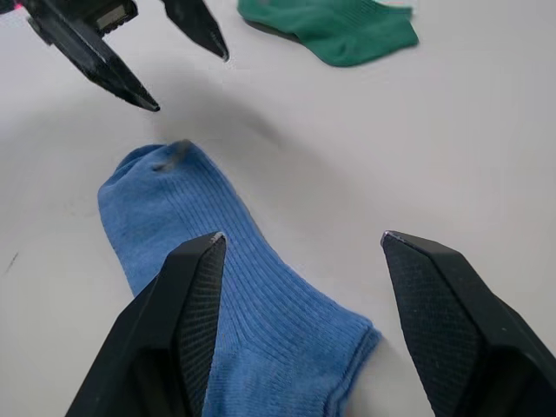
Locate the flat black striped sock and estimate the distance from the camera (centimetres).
I can't see the flat black striped sock here.
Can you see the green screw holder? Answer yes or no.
No.
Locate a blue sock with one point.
(244, 296)
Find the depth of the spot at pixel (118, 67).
It's roughly 17.6 centimeters from the lens.
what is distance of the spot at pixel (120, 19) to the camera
About 21.9 centimeters from the camera.
